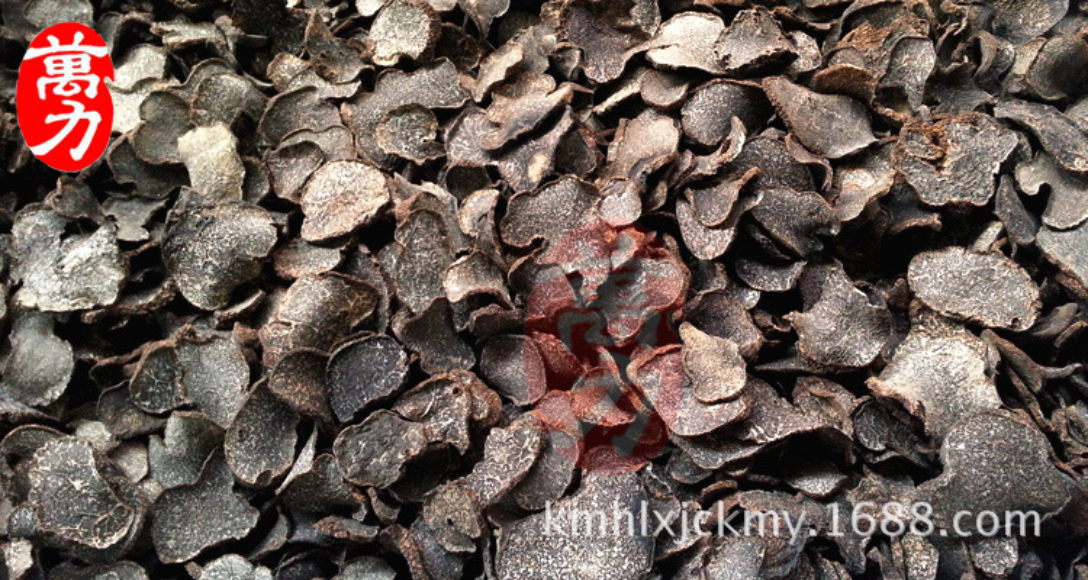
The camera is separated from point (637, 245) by 31.4 centimetres.
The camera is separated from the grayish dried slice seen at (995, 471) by 29.0 centimetres.
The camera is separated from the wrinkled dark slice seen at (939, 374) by 30.4 centimetres.
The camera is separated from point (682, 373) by 30.2 centimetres.
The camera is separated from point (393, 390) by 30.6 centimetres.
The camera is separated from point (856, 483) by 30.1 centimetres.
